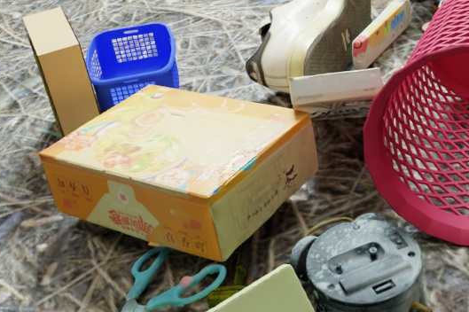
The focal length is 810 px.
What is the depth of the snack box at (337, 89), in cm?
77.3
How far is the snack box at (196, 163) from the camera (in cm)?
72.0
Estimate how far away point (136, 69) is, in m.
0.865
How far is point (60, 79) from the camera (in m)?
0.800
